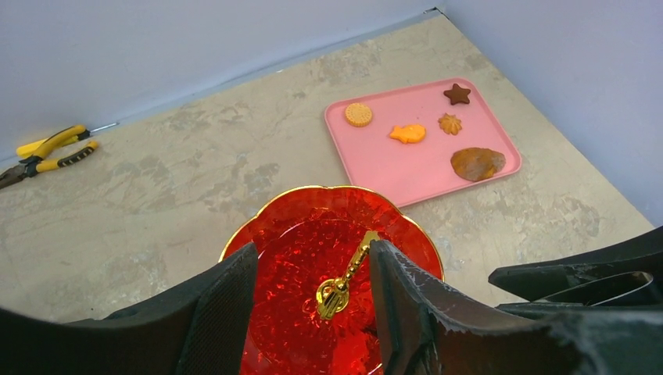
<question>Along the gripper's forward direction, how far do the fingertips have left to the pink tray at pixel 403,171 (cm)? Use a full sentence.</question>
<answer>Along the tool axis, the pink tray at pixel 403,171 sits beyond the tool tip by 31.6 centimetres.</answer>
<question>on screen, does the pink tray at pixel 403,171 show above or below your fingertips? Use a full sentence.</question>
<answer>In the image, the pink tray at pixel 403,171 is above the fingertips.</answer>
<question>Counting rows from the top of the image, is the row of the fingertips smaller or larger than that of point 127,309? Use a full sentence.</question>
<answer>The row number is smaller for the fingertips.</answer>
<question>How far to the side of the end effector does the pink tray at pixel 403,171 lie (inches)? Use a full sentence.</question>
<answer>Compared with the fingertips, the pink tray at pixel 403,171 sits off to the side by 4.7 inches right.</answer>
